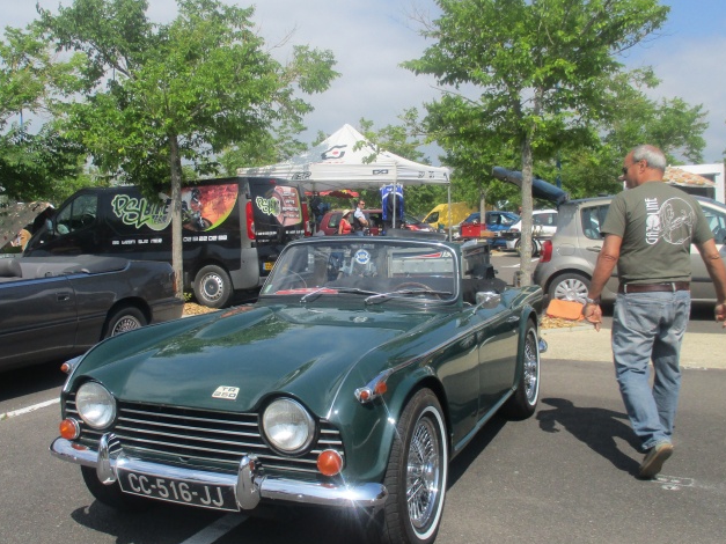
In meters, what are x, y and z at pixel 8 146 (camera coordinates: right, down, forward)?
(-6.58, -2.33, 13.50)

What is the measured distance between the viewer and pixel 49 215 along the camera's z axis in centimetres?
1327

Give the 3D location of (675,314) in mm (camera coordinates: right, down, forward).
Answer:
(1811, 245, 4376)

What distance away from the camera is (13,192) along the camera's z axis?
14.3 metres

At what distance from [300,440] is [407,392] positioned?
55cm

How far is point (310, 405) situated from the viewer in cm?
291

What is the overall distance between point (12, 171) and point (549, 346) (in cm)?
1055

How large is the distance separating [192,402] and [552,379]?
4763 millimetres

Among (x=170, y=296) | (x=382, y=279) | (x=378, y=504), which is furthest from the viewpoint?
(x=170, y=296)

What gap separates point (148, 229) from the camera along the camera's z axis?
494 inches

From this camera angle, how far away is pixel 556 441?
5033 millimetres

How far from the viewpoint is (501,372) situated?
15.6 ft

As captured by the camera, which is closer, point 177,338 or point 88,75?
point 177,338

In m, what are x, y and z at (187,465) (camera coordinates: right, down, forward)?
(-0.75, 0.82, 3.11)

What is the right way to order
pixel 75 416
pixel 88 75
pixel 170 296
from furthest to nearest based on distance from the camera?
1. pixel 88 75
2. pixel 170 296
3. pixel 75 416

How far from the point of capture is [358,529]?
305 centimetres

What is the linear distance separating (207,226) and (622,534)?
9.57 meters

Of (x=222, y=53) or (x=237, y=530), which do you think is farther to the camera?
(x=222, y=53)

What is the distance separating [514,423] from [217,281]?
7575 mm

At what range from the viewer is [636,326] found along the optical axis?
437 cm

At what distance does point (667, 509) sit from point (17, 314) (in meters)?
5.22

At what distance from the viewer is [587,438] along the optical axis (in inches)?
202

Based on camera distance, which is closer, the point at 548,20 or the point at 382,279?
the point at 382,279
